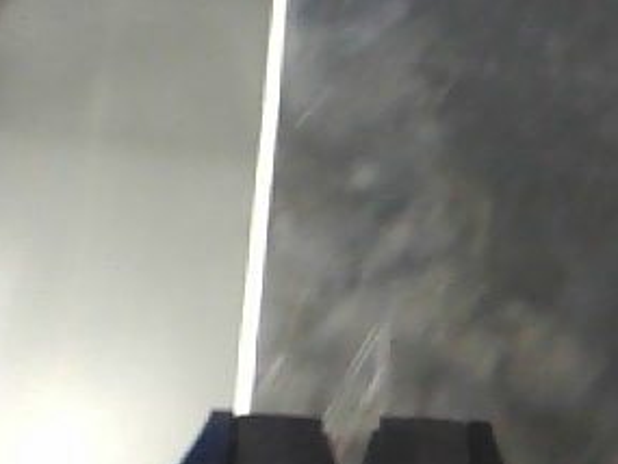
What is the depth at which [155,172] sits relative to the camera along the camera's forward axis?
3.873 feet

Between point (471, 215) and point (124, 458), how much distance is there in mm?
862

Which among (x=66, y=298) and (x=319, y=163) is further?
(x=66, y=298)

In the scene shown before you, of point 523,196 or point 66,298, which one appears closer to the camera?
point 523,196

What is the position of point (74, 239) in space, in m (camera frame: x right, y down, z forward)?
(-0.249, 0.008, 1.141)

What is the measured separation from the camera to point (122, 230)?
3.768 feet

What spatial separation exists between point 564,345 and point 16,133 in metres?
1.049

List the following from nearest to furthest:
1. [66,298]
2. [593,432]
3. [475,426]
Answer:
[475,426]
[593,432]
[66,298]

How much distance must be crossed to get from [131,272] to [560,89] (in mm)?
911

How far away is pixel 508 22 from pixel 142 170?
94.7 centimetres

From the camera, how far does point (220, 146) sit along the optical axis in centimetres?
119.7

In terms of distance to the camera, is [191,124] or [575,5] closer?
[575,5]

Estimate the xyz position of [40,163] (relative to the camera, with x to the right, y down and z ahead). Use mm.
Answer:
(-294, -74, 1180)

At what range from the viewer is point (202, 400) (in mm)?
1068

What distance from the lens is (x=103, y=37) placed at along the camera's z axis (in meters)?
1.254

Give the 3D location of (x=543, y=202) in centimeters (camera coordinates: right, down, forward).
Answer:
(5.2, -0.7, 24.2)

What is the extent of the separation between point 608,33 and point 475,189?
55 millimetres

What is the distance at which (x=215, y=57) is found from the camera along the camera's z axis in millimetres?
1248

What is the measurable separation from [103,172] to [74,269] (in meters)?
0.118

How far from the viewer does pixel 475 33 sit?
0.262 m

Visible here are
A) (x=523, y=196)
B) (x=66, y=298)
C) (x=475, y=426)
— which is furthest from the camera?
(x=66, y=298)

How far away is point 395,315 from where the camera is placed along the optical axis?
0.747 ft

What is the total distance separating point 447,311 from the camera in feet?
0.750
